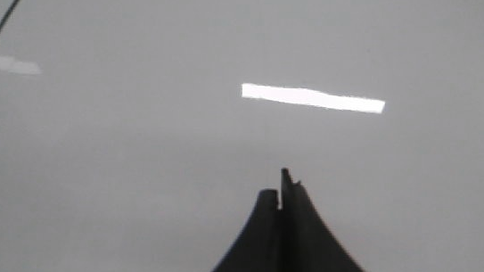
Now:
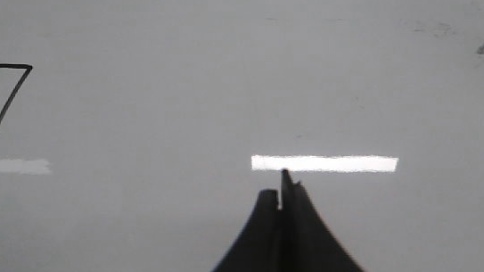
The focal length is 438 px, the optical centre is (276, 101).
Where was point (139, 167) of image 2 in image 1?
[143, 93]
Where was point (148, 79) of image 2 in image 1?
[158, 4]
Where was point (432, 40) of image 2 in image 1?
[455, 0]
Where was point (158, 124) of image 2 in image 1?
[165, 52]
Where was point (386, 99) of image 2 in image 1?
[398, 55]
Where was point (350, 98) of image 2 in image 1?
[363, 50]
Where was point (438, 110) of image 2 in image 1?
[448, 72]
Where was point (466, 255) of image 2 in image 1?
[450, 213]
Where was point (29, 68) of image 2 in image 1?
out of view
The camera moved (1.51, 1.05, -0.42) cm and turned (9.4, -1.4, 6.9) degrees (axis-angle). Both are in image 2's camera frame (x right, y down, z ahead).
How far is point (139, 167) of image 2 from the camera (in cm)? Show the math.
Same point in image 1: (143, 93)
Lens distortion: small
With the camera's turn undone = (143, 93) rotated by (-9.4, 1.4, -6.9) degrees = (157, 181)
Disparity in x = 157 − 139 = 18 px
Pixels from centre = 157 − 276 = -119 px
Depth = (focal length × move right − pixels from centre × move ahead) ÷ disparity = (438 × 1.51 − (-119) × (-0.42)) ÷ 18 = (661.38 − 49.98) ÷ 18 = 611.4 ÷ 18 = 34.0 cm
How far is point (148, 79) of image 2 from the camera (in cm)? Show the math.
Same point in image 1: (158, 4)
Lens distortion: small
With the camera's turn undone = (158, 4) rotated by (-9.4, 1.4, -6.9) degrees = (165, 91)
Disparity in x = 165 − 148 = 17 px
Pixels from centre = 165 − 276 = -111 px
Depth = (focal length × move right − pixels from centre × move ahead) ÷ disparity = (438 × 1.51 − (-111) × (-0.42)) ÷ 17 = (661.38 − 46.62) ÷ 17 = 614.76 ÷ 17 = 36.2 cm
